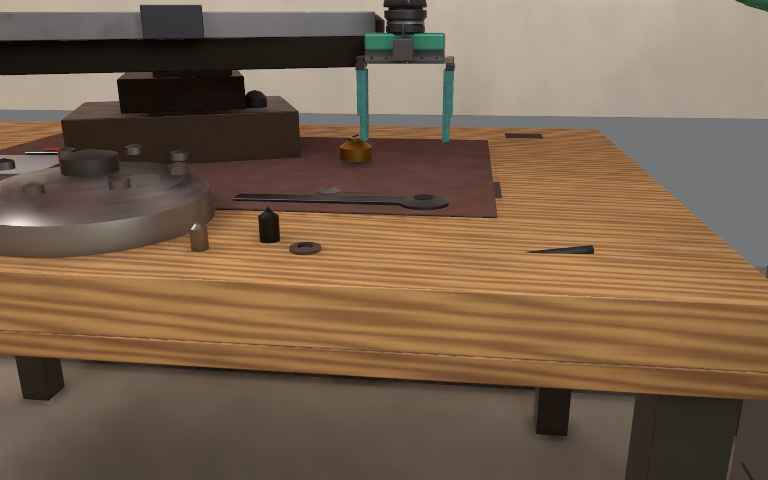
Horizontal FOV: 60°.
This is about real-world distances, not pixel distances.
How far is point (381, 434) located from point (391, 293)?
1181 millimetres

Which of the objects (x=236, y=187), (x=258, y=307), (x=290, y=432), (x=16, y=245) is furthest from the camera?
(x=290, y=432)

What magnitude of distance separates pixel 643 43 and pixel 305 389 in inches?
51.79

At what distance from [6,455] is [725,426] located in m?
1.657

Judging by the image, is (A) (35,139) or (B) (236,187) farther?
(A) (35,139)

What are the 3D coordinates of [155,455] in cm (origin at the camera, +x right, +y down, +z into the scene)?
(-56.9, 53.6, 165.7)

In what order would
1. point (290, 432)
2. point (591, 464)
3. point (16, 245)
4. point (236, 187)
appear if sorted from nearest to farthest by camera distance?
point (16, 245)
point (236, 187)
point (591, 464)
point (290, 432)

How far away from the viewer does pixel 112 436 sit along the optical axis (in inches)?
68.27

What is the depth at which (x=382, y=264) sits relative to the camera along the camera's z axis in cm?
70.8

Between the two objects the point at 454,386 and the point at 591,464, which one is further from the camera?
the point at 454,386

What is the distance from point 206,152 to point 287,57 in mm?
233

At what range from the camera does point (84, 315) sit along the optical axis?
0.699 m

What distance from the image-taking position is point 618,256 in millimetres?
728

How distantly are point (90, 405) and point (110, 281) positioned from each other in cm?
137.8

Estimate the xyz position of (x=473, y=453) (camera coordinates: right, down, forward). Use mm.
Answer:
(223, 532, 1659)

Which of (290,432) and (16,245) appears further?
(290,432)

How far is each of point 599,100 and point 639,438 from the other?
3.904 ft

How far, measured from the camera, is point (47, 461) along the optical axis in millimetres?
1637

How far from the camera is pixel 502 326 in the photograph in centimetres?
64.4

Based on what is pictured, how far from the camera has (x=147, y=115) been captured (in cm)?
116.3

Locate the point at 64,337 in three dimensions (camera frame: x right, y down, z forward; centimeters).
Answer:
(-34.1, 10.4, 71.1)

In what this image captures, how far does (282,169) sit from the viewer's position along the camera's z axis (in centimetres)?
114.2

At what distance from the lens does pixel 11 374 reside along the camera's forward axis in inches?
80.36
